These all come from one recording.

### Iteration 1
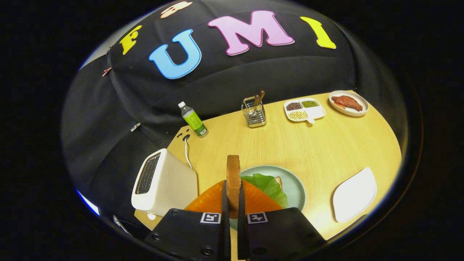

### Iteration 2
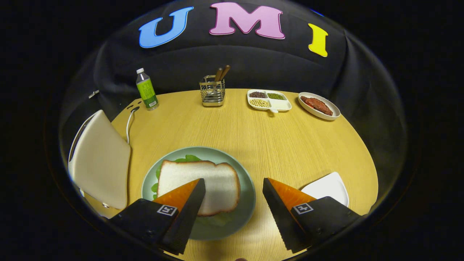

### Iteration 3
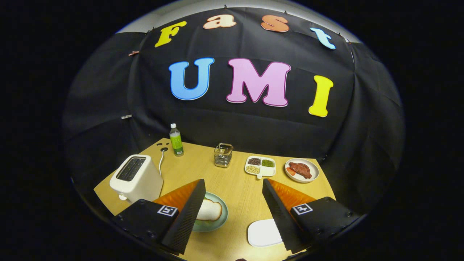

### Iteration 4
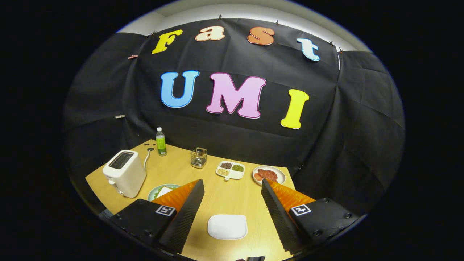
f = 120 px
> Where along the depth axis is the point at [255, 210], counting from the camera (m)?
0.393m
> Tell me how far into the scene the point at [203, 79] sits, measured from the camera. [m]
0.684m
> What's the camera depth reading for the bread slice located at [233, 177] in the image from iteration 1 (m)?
0.121m
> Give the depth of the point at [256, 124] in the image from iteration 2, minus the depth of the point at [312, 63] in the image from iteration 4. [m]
-0.222m
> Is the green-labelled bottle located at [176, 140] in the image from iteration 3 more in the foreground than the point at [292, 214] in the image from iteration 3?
no
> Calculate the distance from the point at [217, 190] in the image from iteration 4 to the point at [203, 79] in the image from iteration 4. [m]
0.757m
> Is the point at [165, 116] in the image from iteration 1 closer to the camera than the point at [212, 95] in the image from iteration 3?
no
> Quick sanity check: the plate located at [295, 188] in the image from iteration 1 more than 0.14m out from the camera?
yes
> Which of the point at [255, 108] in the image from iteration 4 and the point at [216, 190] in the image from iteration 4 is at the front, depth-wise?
the point at [216, 190] in the image from iteration 4
